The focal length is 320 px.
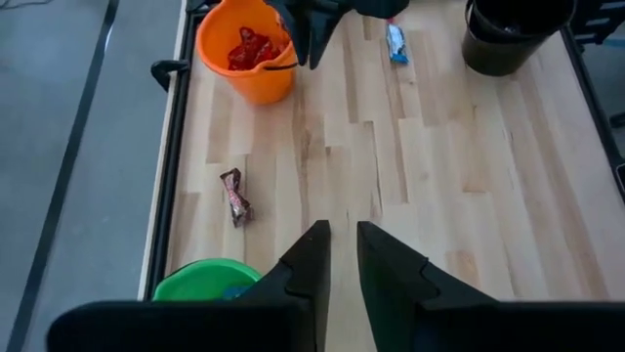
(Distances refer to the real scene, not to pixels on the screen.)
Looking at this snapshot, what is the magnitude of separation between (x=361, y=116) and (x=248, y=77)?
0.696 ft

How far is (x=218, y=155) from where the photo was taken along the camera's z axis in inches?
22.73

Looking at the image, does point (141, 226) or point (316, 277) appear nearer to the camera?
point (316, 277)

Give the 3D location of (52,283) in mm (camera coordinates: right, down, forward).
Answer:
(-1186, 469, 1410)

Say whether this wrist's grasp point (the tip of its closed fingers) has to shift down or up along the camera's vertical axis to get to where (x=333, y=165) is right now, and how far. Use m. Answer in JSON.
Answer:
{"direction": "up", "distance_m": 0.042}

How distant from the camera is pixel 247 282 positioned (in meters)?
0.435

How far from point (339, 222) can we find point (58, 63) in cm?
221.5

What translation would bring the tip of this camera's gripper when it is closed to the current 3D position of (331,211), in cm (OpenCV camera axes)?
(1.7, 3.5, 41.0)

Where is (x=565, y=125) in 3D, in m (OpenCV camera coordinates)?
(0.419, -0.089, 0.523)

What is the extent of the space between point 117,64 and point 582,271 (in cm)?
219.2

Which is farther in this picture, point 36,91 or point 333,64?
point 36,91

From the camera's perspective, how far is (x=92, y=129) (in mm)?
1669

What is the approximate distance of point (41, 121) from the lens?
5.675 feet

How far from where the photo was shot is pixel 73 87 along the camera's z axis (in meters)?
1.789

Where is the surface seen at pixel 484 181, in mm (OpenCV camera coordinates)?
(273, 4, 507)

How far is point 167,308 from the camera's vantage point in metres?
0.035

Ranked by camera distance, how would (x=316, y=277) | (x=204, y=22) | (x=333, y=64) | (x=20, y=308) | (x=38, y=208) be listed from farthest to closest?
(x=38, y=208), (x=20, y=308), (x=333, y=64), (x=204, y=22), (x=316, y=277)

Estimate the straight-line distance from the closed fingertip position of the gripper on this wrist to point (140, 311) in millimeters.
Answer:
81

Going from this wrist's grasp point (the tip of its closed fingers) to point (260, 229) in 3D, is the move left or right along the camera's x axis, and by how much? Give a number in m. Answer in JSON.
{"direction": "left", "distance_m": 0.101}

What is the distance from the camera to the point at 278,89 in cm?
55.6

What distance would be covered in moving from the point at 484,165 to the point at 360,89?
0.830 ft

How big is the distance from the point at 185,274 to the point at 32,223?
1678 millimetres

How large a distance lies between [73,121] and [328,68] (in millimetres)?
1731

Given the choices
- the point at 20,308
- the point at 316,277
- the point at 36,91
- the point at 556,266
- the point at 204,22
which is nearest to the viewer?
the point at 316,277

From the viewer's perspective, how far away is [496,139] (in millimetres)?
529

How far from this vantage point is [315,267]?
2.79 inches
